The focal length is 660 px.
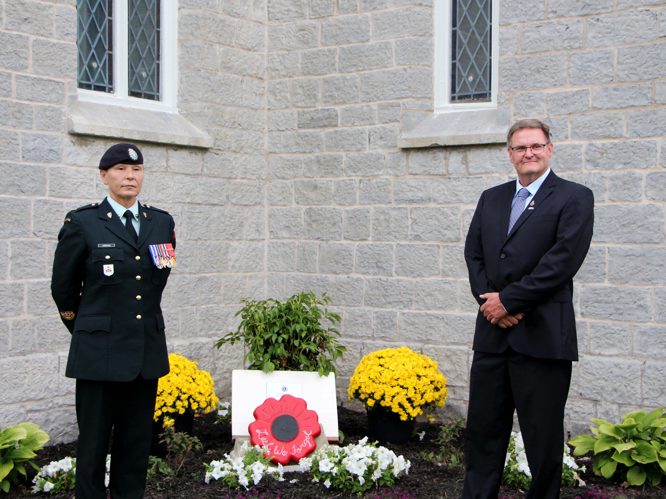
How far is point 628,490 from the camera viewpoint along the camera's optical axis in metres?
3.98

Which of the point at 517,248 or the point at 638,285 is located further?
the point at 638,285

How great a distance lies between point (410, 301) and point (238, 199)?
180 cm

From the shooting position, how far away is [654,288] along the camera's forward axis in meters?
4.67

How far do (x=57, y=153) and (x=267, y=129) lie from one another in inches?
77.9

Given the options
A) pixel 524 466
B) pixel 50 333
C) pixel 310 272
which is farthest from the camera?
pixel 310 272

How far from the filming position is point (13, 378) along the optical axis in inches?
183

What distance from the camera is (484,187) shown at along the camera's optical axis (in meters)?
5.25

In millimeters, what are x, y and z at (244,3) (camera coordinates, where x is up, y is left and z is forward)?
(2231, 798, 6038)

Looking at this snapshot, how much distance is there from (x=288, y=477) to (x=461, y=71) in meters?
3.53

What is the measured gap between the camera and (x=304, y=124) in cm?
602

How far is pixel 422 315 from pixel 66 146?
3057mm

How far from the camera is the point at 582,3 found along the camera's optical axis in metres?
4.88

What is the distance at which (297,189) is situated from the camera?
606 cm

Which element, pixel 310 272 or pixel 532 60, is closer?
pixel 532 60

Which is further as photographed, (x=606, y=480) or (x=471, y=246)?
(x=606, y=480)

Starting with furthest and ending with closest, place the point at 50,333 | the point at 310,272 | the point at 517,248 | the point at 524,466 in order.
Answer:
1. the point at 310,272
2. the point at 50,333
3. the point at 524,466
4. the point at 517,248

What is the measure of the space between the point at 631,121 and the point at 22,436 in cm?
453

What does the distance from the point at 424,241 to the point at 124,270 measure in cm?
286

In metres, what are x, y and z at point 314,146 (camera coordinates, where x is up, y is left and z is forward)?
(0.92, 0.17, 5.98)

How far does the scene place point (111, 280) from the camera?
321 cm

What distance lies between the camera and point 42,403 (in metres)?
4.79

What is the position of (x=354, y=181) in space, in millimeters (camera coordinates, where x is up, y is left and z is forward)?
(595, -184, 5791)
